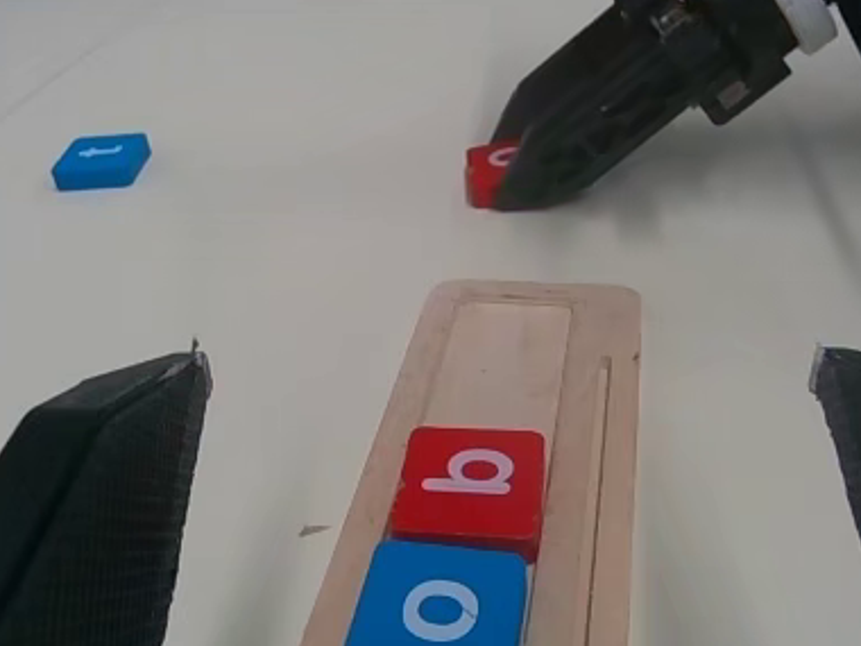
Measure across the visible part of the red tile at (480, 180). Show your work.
Actual size ≈ 2.1 cm
Opposite edges: (470, 205), (495, 144)
Apparent size = sqrt((495 - 470)^2 + (205 - 144)^2) = 66 px
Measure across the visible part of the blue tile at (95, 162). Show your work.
Actual size ≈ 3.5 cm
Opposite edges: (52, 165), (149, 159)
Apparent size = sqrt((149 - 52)^2 + (165 - 159)^2) = 97 px
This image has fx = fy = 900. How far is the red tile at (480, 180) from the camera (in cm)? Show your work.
Depth = focal length * actual size / apparent size = 900 * 2.1 / 66 = 28.6 cm
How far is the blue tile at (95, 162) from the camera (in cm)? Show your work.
Depth = focal length * actual size / apparent size = 900 * 3.5 / 97 = 32.5 cm
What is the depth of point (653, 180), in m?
0.296
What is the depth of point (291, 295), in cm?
25.8
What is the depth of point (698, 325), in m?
0.233
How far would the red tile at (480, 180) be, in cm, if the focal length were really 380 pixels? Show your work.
Depth = focal length * actual size / apparent size = 380 * 2.1 / 66 = 12.1 cm
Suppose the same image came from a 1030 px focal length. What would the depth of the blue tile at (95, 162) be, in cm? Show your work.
Depth = focal length * actual size / apparent size = 1030 * 3.5 / 97 = 37.2 cm
